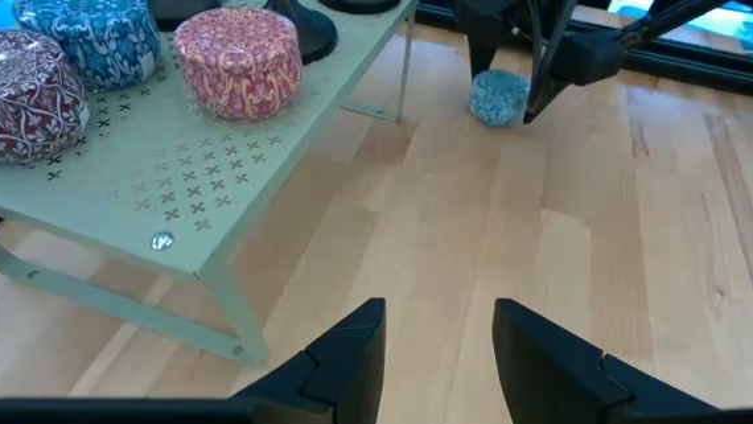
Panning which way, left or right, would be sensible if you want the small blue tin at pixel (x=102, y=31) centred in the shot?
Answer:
Left
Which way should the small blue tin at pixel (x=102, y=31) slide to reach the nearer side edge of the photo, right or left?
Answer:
Left
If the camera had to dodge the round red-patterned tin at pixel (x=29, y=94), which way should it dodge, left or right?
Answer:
Right
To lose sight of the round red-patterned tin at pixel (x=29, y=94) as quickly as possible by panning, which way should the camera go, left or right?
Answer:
Right
